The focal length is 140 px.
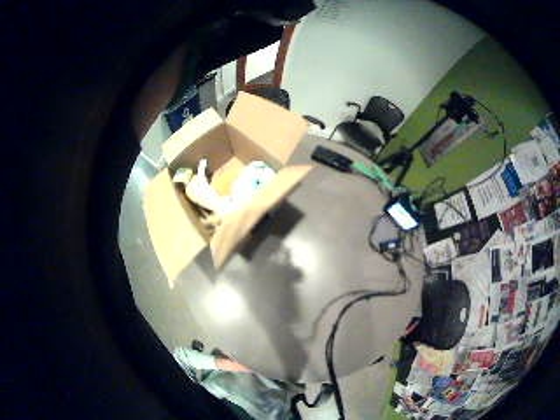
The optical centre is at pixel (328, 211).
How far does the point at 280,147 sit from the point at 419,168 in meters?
1.342

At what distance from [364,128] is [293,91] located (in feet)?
2.956

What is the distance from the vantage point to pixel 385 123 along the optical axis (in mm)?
1179

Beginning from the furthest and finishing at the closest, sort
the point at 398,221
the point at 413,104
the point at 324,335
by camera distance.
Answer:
1. the point at 413,104
2. the point at 398,221
3. the point at 324,335

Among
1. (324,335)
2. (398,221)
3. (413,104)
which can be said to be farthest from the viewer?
(413,104)

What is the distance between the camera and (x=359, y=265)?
0.396 m

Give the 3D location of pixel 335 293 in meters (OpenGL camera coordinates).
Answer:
(0.018, -0.217, -0.343)

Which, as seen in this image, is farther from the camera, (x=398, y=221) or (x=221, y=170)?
(x=398, y=221)

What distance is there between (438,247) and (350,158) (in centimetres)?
84.3

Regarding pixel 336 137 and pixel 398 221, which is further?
pixel 336 137

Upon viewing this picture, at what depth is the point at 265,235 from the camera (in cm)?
35.4

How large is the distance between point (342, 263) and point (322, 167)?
333 mm

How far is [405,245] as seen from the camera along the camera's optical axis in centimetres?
47.8

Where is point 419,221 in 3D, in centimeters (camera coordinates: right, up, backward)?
(29.8, -3.1, -40.9)

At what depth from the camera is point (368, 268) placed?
399 mm

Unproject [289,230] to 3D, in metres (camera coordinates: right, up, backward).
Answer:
(-0.105, -0.050, -0.381)

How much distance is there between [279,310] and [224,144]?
1.465 feet

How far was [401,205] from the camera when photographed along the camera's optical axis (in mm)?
416

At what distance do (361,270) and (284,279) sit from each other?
21.7cm

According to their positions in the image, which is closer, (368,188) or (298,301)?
(298,301)

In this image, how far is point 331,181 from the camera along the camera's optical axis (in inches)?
19.27

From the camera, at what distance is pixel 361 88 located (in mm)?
1095

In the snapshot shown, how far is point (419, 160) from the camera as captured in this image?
113.3 centimetres
